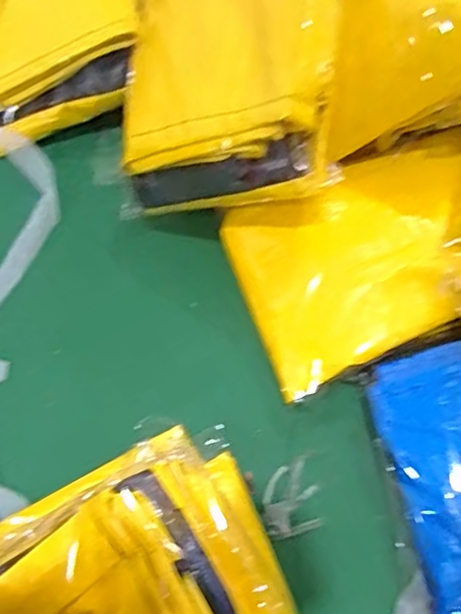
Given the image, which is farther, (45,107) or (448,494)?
(45,107)

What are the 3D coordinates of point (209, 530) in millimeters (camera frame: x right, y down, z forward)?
(-17, 189, 489)

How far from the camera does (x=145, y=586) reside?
0.441 metres

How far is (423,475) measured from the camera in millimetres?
572

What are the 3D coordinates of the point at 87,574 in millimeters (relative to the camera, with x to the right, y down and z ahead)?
(-113, 215, 470)

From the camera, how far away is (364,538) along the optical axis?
60.9 centimetres

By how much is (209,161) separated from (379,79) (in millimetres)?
186

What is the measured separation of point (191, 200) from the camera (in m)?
0.666

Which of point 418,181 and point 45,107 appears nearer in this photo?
point 418,181

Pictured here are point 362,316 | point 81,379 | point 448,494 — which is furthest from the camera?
point 81,379

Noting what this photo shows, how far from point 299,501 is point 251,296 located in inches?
9.07

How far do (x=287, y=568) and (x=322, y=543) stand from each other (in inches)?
1.83

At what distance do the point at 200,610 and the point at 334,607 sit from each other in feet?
0.751

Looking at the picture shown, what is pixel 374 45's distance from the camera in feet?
1.981

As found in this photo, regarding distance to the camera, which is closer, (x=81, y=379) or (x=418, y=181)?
(x=418, y=181)

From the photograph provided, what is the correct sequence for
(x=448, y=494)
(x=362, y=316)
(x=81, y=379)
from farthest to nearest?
(x=81, y=379) → (x=362, y=316) → (x=448, y=494)

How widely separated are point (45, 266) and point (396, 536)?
0.512 m

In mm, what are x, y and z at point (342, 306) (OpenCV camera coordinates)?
(120, 3, 636)

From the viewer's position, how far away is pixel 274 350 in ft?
2.116

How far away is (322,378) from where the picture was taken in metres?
0.625

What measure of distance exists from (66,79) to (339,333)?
44.5cm

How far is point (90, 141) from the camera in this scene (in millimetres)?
828

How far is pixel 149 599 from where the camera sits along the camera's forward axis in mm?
437
